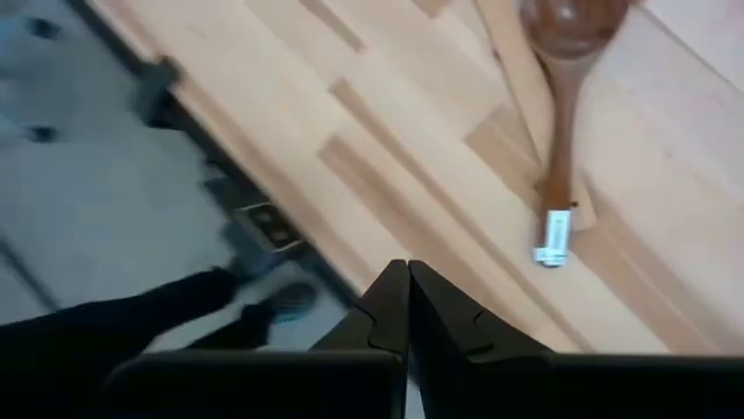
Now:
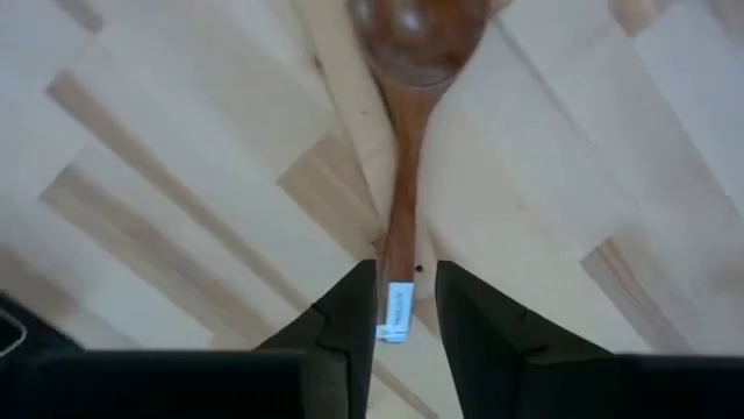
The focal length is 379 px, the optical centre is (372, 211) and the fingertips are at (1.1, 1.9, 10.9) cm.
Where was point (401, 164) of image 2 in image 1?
[557, 119]
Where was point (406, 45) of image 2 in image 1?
[564, 30]
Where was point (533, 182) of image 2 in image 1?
[682, 133]
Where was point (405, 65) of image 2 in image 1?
[563, 45]
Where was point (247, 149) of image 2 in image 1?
[443, 117]
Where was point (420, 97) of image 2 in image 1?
[575, 67]
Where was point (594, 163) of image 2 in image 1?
out of view
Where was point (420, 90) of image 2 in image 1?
[575, 61]
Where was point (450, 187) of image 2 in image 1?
[603, 141]
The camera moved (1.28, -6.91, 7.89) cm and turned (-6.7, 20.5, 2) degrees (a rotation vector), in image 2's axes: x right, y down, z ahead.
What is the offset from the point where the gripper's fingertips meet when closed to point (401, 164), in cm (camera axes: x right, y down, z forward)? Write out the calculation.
In image 1: (557, 119)
Lens distortion: small
With the camera's turn undone = (557, 119) rotated by (6.7, -20.5, -2) degrees = (408, 78)
Shift in y = 78 − 164 = -86 px
Pixels from centre = 78 − 211 = -133 px
Depth = (focal length × move down − pixels from centre × move ahead) / shift = (379 × (-6.91) − (-133) × 7.89) / (-86) = (-2618.89 − (-1049.37)) / (-86) = -1569.52 / (-86) = 18.3 cm
Right of the camera = (x − centre x) × depth / focal length = (401 − 372) × 18.3 / 379 = 1.4 cm
Down from the camera = (y − centre y) × depth / focal length = (164 − 211) × 18.3 / 379 = -2.3 cm
From the fingertips = (right, down, depth) − fingertips = (1.4, -2.3, 18.3) − (1.1, 1.9, 10.9) = (0.3, -4.2, 7.4) cm
Between the fingers? no
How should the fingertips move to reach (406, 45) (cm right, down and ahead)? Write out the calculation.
In image 1: (564, 30)
Lens distortion: small
With the camera's turn undone = (564, 30) rotated by (6.7, -20.5, -2) degrees = (414, -9)
Shift in y = -9 − 45 = -54 px
Pixels from centre = -9 − 211 = -220 px
Depth = (focal length × move down − pixels from centre × move ahead) / shift = (379 × (-6.91) − (-220) × 7.89) / (-54) = (-2618.89 − (-1735.8)) / (-54) = -883.09 / (-54) = 16.4 cm
Right of the camera = (x − centre x) × depth / focal length = (406 − 372) × 16.4 / 379 = 1.5 cm
Down from the camera = (y − centre y) × depth / focal length = (45 − 211) × 16.4 / 379 = -7.2 cm
From the fingertips = (right, down, depth) − fingertips = (1.5, -7.2, 16.4) − (1.1, 1.9, 10.9) = (0.4, -9.1, 5.5) cm
Between the fingers? no
